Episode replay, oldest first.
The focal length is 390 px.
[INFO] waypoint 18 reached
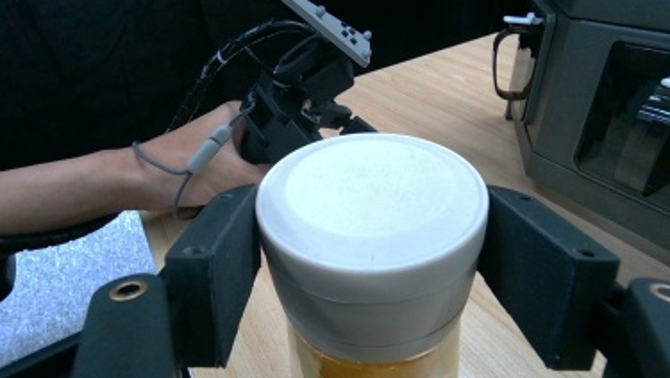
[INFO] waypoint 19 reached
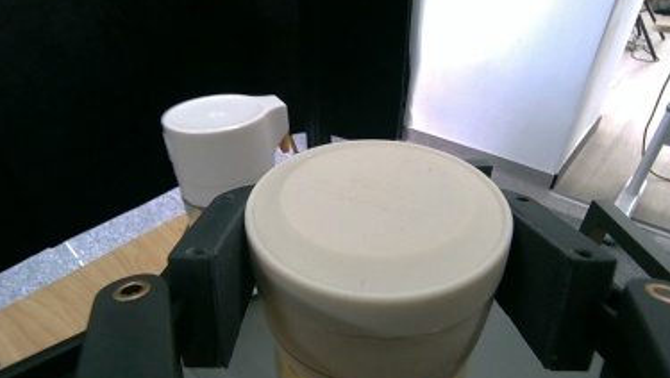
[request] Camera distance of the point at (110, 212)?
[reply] About 1.043m.
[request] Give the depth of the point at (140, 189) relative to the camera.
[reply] About 1.078m.
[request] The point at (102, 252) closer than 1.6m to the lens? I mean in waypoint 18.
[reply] Yep.
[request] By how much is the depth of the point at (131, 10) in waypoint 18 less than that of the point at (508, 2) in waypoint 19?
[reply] 0.527m.
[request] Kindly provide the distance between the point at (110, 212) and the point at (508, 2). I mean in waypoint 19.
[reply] About 1.442m.
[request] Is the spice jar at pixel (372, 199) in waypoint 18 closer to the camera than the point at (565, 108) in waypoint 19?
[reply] Yep.
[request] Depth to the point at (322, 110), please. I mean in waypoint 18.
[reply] About 0.258m.
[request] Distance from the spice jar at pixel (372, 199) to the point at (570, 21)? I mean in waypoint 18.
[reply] About 0.193m.
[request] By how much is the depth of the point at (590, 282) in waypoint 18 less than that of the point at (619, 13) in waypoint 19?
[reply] 1.222m.
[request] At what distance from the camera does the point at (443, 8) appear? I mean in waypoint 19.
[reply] About 1.496m.
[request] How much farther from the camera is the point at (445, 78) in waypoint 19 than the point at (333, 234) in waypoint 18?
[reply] 1.584m.
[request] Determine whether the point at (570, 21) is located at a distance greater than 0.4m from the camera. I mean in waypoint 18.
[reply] Nope.
